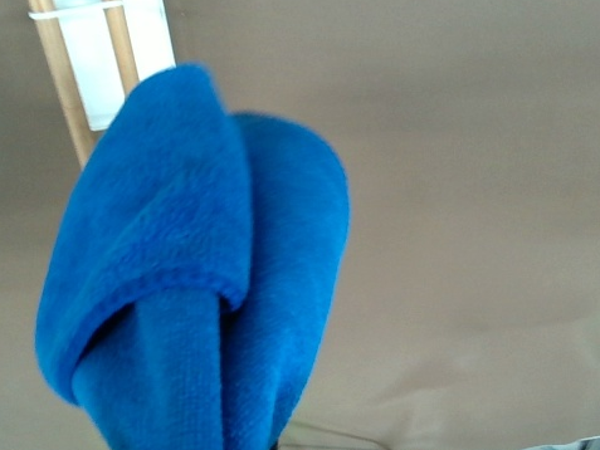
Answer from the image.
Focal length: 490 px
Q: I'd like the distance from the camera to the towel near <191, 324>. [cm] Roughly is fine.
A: 11 cm
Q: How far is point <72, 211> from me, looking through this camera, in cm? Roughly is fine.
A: 15 cm
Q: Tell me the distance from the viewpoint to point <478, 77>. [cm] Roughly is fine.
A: 55 cm
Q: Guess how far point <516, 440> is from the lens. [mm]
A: 916 mm
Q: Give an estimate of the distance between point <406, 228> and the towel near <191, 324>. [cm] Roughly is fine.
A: 54 cm
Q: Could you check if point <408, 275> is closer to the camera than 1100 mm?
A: Yes
